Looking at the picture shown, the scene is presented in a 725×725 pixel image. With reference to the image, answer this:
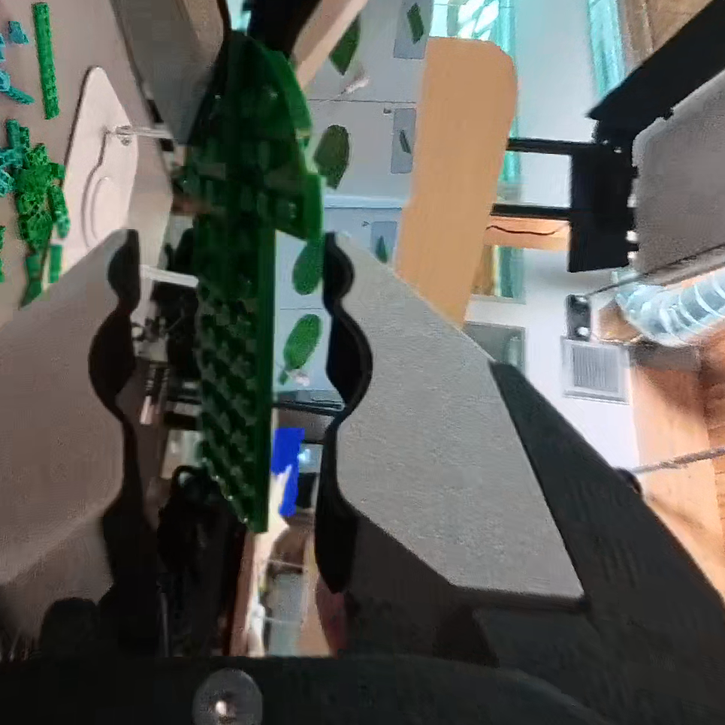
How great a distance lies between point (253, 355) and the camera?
4.47 inches

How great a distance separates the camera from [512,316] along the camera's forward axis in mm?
4482

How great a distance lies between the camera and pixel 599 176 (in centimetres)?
86.9

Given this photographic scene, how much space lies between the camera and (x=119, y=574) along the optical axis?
75mm

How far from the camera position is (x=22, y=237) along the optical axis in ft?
1.281

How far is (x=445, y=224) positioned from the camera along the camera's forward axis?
58.5cm

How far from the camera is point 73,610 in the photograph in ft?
0.194
